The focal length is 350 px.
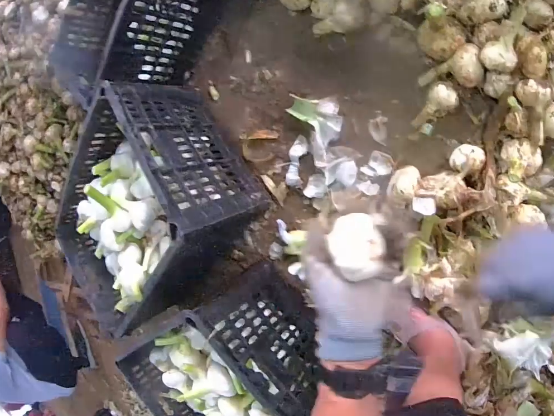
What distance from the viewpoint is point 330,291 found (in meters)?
0.326

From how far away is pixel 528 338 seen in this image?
1.289 feet

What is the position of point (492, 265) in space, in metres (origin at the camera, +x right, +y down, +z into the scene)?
(0.191, 0.057, 0.266)

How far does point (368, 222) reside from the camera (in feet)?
1.055

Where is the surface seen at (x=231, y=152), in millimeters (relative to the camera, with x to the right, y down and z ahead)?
(-89, -102, 651)

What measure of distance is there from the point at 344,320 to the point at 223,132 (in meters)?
0.456

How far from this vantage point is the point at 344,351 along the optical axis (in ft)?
1.077

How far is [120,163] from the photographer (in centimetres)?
58.5

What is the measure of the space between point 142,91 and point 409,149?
459 mm

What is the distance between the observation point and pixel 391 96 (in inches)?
19.08

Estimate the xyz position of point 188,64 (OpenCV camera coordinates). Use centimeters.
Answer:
(-20.2, -28.6, 66.5)

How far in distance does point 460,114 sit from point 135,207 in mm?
544

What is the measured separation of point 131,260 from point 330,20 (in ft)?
1.694

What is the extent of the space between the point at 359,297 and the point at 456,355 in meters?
0.237

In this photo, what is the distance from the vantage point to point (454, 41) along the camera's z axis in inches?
14.83

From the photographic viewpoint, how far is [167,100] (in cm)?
59.1

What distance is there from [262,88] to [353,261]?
407 mm

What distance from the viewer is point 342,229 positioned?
317 millimetres
